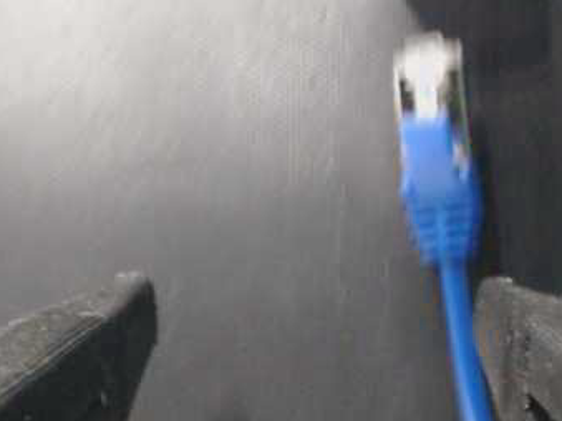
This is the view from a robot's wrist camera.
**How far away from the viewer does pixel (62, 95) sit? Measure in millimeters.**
I'd say 195 millimeters.

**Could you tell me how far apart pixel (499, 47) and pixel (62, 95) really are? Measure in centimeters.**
Straight line: 7.8 centimeters.

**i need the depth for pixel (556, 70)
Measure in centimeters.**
The depth is 18.6 centimeters.

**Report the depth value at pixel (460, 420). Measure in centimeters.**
The depth is 17.4 centimeters.

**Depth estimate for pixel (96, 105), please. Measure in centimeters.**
Looks like 19.4 centimeters.

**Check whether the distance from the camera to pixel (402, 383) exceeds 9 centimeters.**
yes

